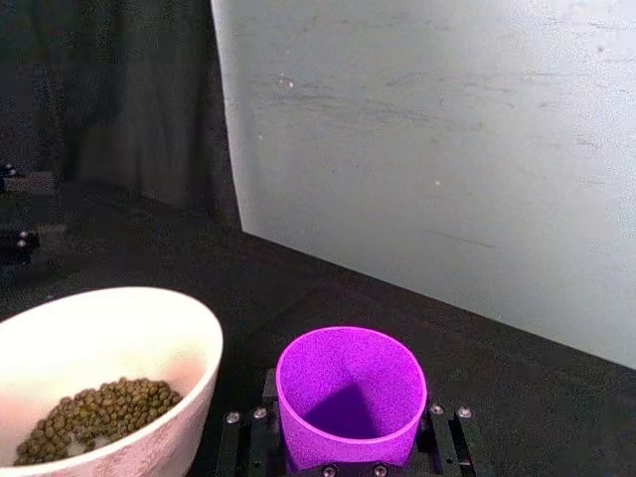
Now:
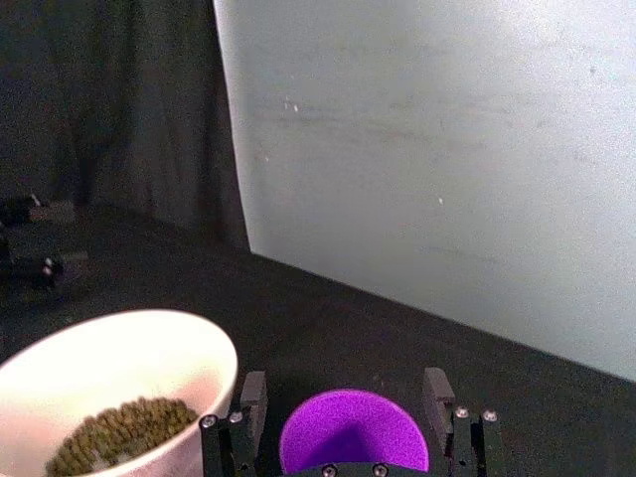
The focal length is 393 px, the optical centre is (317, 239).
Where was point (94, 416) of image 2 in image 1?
[72, 398]
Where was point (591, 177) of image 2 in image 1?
[593, 161]
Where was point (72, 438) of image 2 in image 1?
[46, 420]
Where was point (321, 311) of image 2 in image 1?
[314, 292]
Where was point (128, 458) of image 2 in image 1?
[106, 442]
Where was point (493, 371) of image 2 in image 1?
[490, 356]
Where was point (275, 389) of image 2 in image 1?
[265, 371]
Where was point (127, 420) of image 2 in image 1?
[107, 402]
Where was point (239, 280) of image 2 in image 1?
[229, 259]
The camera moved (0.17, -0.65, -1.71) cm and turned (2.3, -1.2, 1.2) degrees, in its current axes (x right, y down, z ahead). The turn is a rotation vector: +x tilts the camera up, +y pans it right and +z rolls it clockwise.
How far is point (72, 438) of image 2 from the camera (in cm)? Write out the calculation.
Match in image 1: (46, 420)
Lens distortion: small
Corrected for the turn = (46, 420) rotated by (-2.3, 1.2, -1.2) degrees = (57, 442)
Disparity in x = 57 - 72 = -15 px
Pixels from centre = 57 - 317 = -260 px
Depth = (focal length × move right - pixels from centre × move ahead) / disparity = (393 × 0.17 - (-260) × (-1.71)) / (-15) = (66.81 - 444.6) / (-15) = -377.79 / (-15) = 25.2 cm
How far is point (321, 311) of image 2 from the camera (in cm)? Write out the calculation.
Match in image 1: (314, 292)
Lens distortion: small
Corrected for the turn = (314, 292) rotated by (-2.3, 1.2, -1.2) degrees = (324, 308)
Disparity in x = 324 - 321 = 3 px, too small to triangulate
Depth by eye ≈ 42.2 cm
